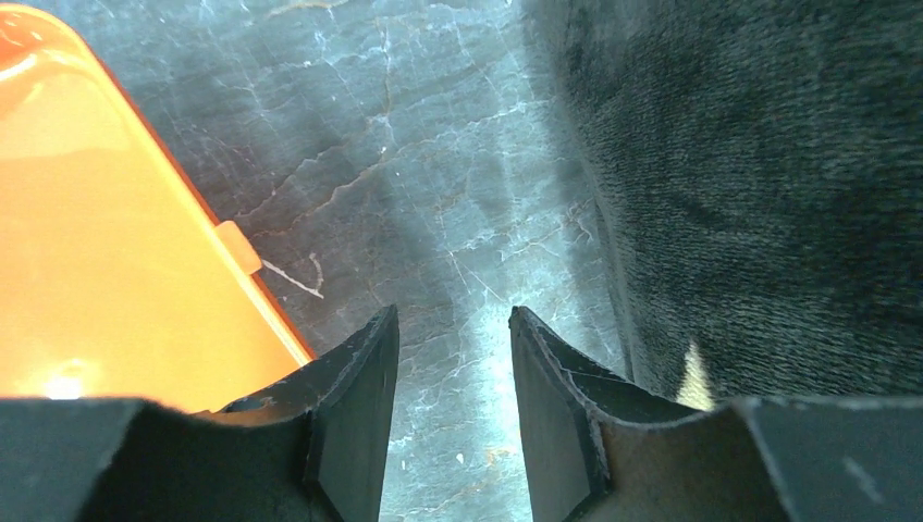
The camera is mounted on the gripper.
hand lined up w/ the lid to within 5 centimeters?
no

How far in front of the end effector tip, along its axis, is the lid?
1.8 centimeters

